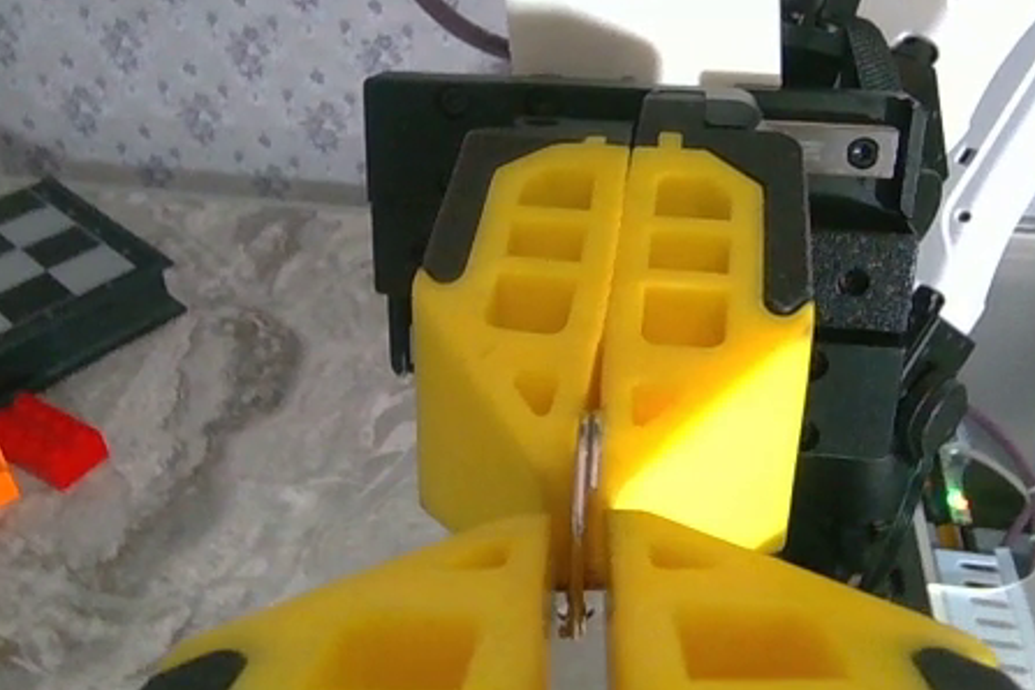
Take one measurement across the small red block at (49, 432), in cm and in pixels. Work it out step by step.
Real span ≈ 3.4 cm
Edge pixels: (29, 470), (61, 412)
Span in pixels = √((61 - 29)² + (470 - 412)²) = 66 px
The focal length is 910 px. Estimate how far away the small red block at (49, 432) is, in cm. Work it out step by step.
Distance from the camera = focal length × real span / span in pixels = 910 × 3.4 / 66 = 46.9 cm
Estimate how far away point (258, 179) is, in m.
0.835
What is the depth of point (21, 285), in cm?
57.8
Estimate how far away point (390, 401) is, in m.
0.552
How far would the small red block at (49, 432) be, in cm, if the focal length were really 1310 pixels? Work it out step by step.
Distance from the camera = focal length × real span / span in pixels = 1310 × 3.4 / 66 = 67.5 cm
